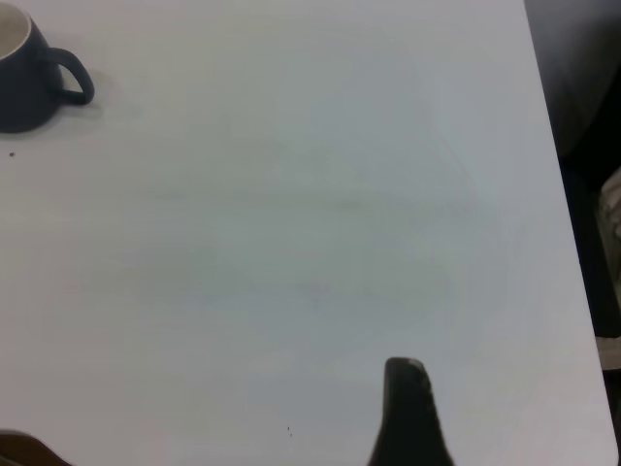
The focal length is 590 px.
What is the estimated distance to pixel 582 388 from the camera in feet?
1.563

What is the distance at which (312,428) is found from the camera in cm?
44.7

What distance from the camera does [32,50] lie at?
0.494 m

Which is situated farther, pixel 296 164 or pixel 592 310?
pixel 592 310

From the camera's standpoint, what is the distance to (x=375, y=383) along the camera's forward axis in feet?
1.531

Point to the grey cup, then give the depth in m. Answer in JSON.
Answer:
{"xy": [29, 82], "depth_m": 0.511}

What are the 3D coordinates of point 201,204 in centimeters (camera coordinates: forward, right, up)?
(53.4, -9.4, 3.0)

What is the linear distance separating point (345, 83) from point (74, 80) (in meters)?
0.268

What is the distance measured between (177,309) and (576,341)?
33.2 cm

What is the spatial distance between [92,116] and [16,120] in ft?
0.219

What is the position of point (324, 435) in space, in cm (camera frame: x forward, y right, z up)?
(44.5, 1.4, -14.8)

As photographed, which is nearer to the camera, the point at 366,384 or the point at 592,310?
the point at 366,384

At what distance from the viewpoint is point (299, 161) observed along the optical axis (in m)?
0.564

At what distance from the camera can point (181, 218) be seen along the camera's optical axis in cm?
52.5

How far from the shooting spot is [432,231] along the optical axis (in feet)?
1.763

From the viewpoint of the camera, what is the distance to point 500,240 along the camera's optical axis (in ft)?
1.764

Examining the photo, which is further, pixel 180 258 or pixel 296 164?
pixel 296 164

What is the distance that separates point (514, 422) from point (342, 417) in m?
0.134
